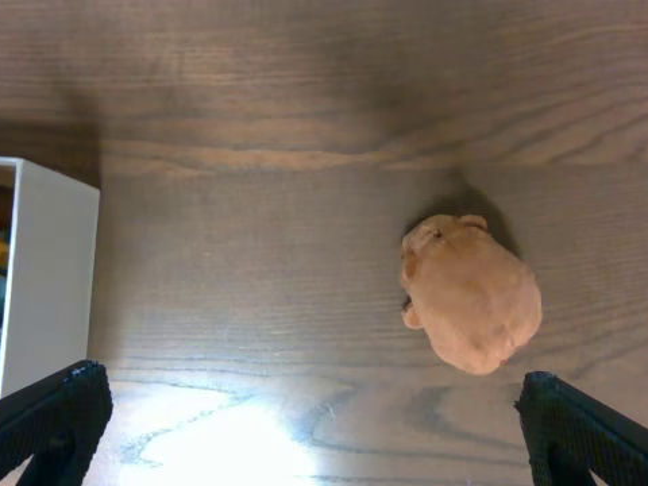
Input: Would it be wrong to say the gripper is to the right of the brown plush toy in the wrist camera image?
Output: Yes
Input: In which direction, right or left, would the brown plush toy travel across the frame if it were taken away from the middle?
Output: Right
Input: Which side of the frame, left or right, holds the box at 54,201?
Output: Left
